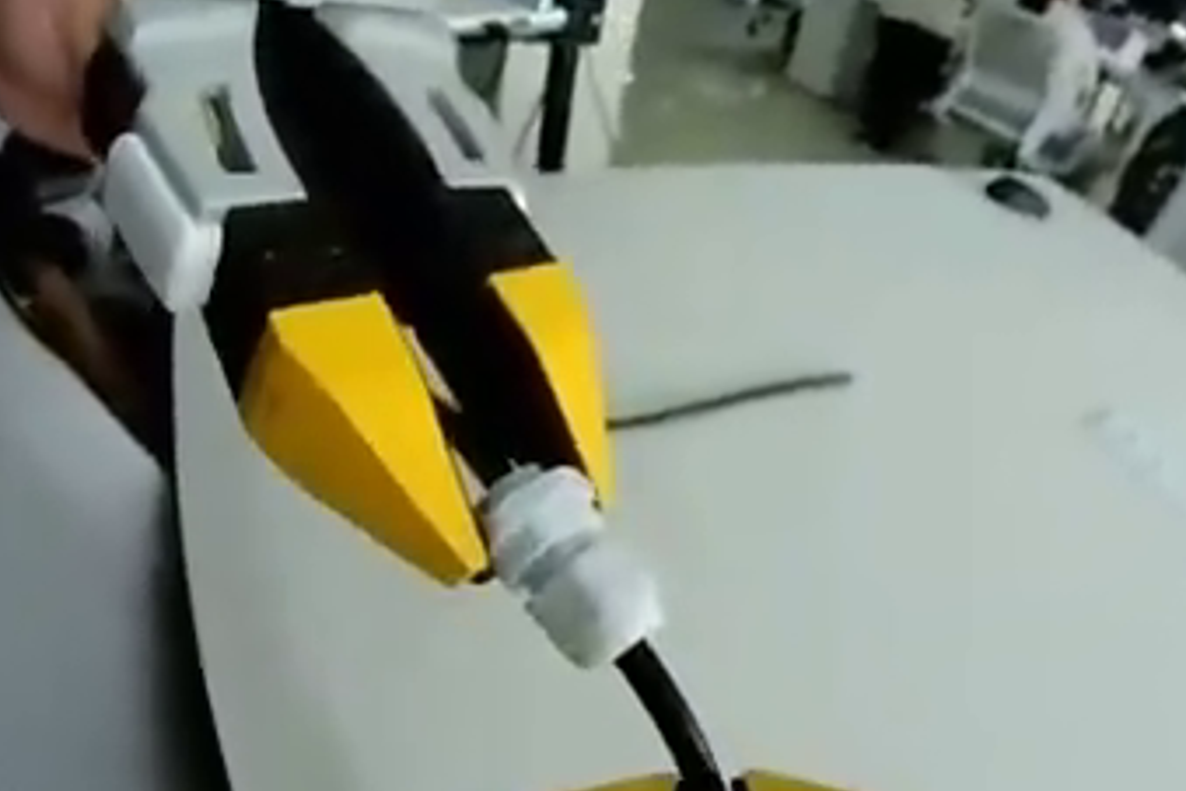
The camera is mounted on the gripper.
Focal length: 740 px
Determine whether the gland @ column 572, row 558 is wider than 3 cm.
No.
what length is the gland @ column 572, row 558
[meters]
About 0.032 m.
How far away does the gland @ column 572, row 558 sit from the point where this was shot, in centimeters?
About 10.3 cm.
